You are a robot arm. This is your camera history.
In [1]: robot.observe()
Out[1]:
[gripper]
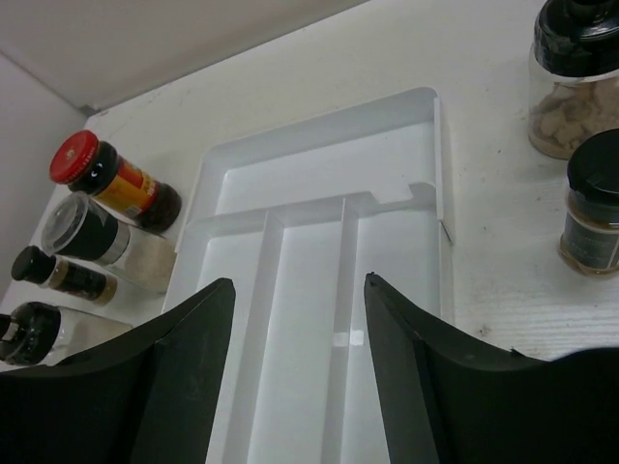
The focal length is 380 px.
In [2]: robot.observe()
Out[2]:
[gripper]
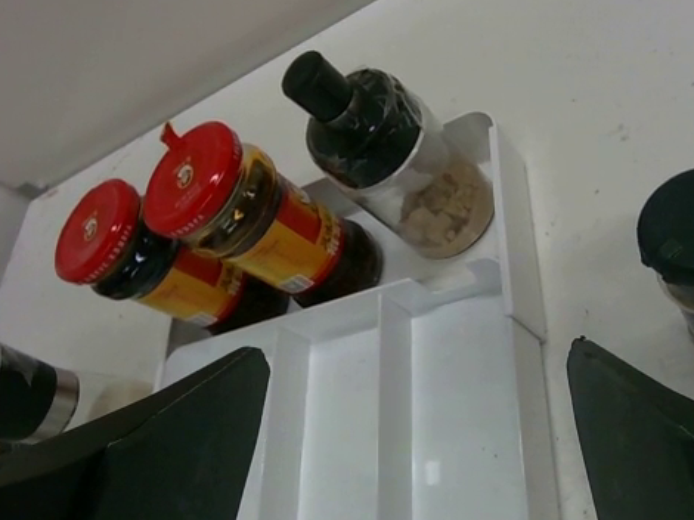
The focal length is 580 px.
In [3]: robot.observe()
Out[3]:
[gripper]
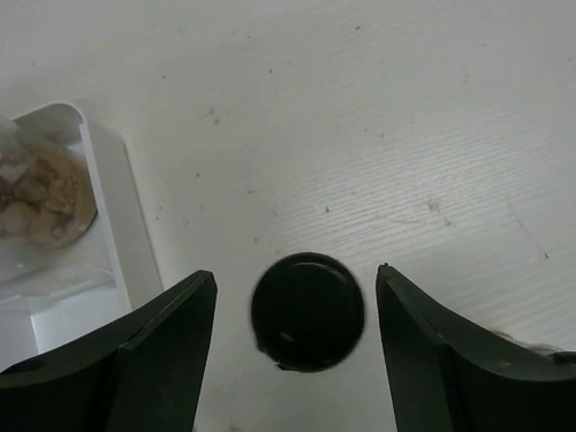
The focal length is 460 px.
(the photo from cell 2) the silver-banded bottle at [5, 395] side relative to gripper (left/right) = Left
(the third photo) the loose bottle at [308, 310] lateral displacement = Right: 0.004 m
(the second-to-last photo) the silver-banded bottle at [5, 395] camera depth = 0.340 m
